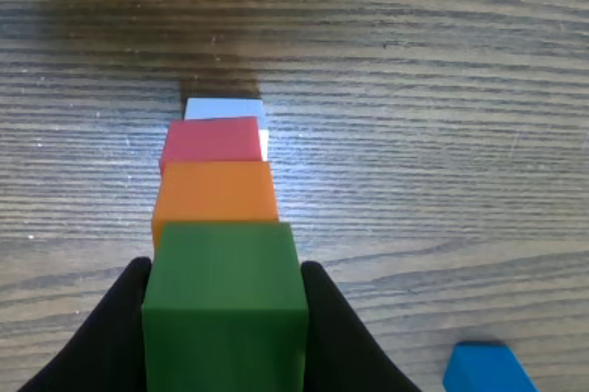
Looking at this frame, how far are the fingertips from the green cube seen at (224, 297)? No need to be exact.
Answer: 2 centimeters
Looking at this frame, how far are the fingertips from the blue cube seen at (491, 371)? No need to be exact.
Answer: 17 centimeters
